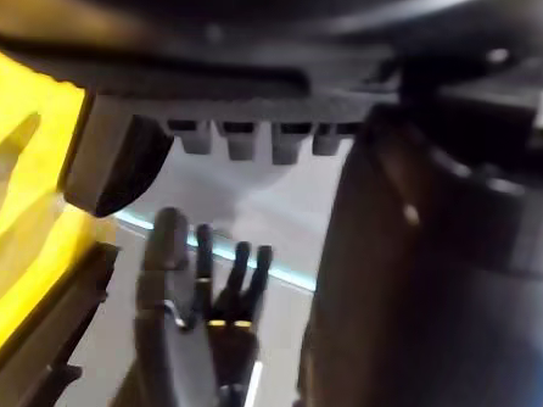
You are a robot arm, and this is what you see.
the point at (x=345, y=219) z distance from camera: 6.1 cm
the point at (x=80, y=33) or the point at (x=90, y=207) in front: the point at (x=80, y=33)
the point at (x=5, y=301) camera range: 30.3 cm
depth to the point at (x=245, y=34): 4.9 cm
